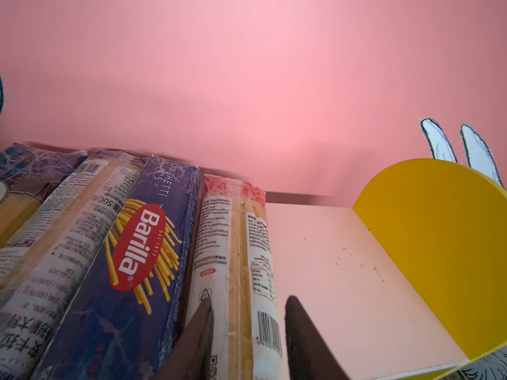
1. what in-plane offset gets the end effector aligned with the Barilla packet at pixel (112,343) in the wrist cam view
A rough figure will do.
left: 76 mm / down: 40 mm
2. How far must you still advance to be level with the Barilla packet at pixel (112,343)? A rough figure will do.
7 mm
